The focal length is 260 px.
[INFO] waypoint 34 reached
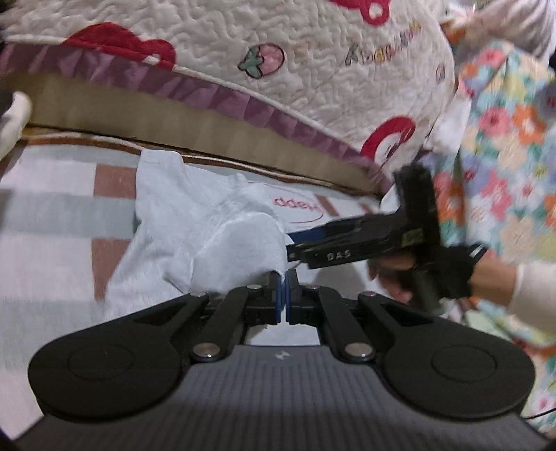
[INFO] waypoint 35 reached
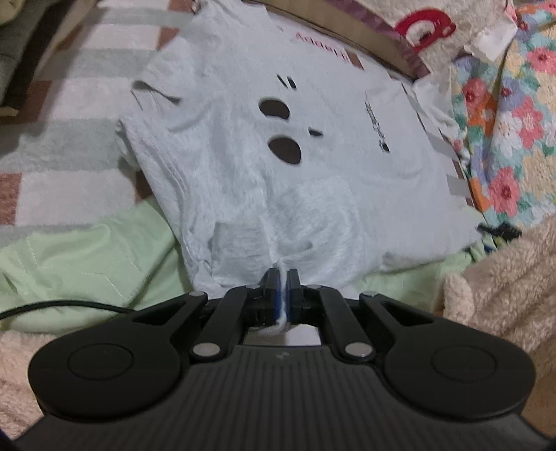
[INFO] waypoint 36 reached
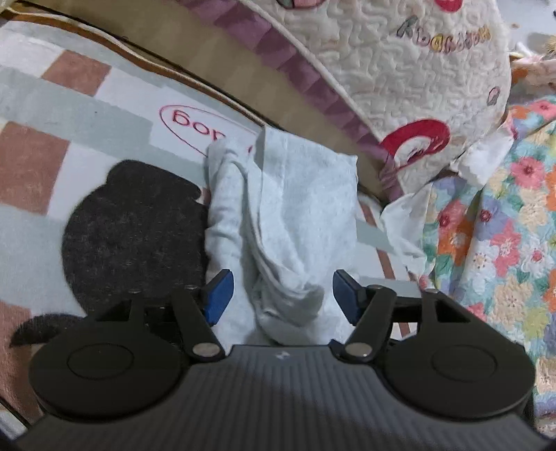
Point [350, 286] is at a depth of 11.6 centimetres.
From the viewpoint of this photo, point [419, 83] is 34.6 centimetres away.
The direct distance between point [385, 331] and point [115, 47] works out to 37.6 centimetres.
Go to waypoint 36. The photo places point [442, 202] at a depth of 62.9 centimetres.
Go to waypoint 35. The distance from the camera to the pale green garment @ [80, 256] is 13.6 centimetres.
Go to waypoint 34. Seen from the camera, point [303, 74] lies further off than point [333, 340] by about 31.1 centimetres.
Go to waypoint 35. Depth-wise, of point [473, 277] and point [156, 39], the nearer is point [473, 277].
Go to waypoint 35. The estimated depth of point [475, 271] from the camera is 17.3 centimetres.
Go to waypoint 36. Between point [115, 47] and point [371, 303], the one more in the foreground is point [371, 303].
